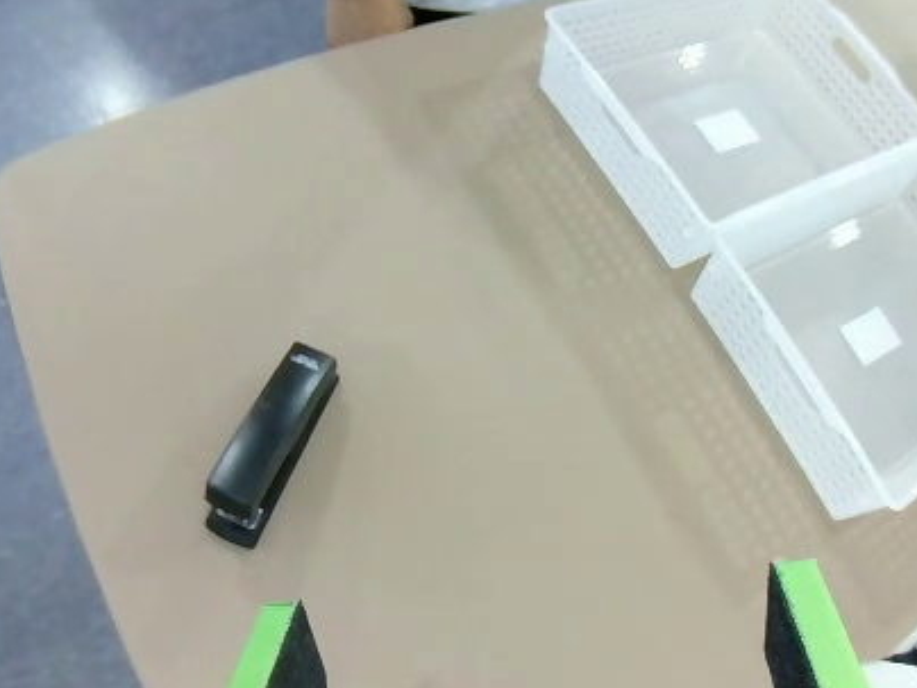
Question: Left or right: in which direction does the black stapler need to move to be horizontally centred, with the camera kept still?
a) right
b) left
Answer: a

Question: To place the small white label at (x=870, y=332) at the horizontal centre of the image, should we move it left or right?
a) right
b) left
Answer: b

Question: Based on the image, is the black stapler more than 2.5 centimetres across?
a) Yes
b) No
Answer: a

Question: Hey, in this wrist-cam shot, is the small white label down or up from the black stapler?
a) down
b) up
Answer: b

